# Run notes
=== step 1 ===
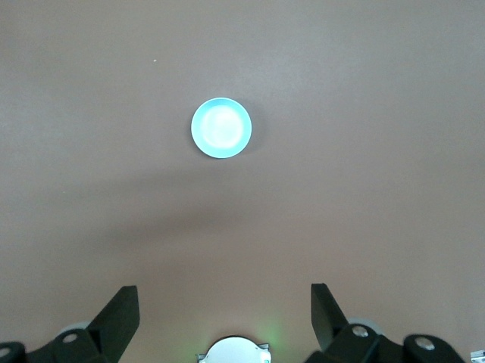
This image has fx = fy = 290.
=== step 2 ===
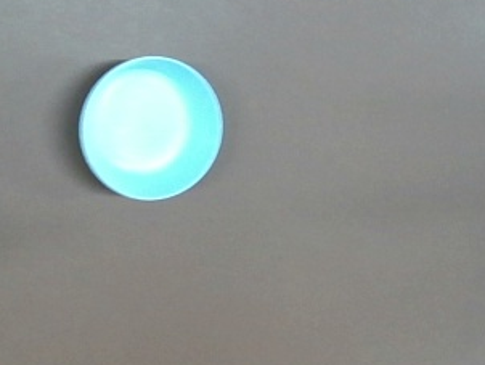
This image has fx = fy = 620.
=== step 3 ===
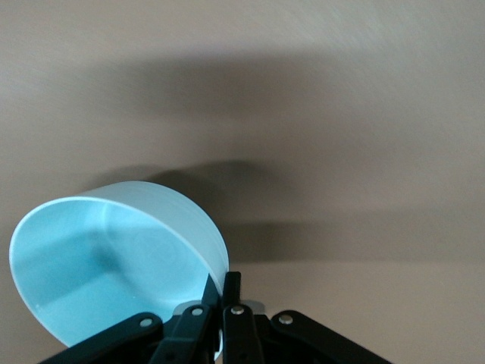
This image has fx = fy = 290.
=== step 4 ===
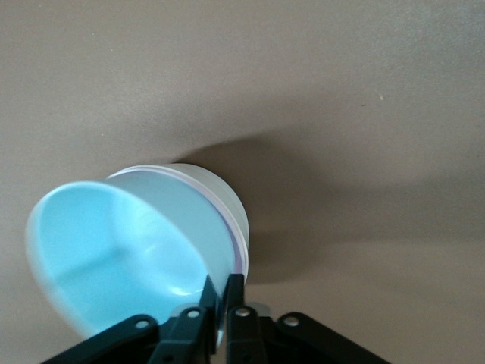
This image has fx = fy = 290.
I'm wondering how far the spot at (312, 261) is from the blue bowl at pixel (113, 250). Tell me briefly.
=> ~5.7 inches
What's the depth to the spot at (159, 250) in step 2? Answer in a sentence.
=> I'd estimate 23.3 inches.
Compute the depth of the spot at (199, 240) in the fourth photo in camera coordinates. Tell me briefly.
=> Roughly 5.7 inches.
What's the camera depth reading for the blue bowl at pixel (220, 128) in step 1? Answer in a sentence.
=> It's 24.3 inches away.
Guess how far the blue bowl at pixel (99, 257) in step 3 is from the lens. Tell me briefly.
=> Maybe 6.9 inches.
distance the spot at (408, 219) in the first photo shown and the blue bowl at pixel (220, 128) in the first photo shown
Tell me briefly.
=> Somewhere around 19.3 inches.
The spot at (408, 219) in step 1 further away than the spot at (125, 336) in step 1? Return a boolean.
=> true
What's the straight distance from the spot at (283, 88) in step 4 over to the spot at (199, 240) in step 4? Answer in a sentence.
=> That's roughly 4.4 inches.
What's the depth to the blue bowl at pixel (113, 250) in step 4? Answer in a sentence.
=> The depth is 7.4 inches.
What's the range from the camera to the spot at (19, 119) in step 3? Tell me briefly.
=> 7.2 inches, roughly.
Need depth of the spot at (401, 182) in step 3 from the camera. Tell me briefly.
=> 6.4 inches.
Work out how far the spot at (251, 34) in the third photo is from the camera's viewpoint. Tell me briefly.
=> Approximately 5.8 inches.
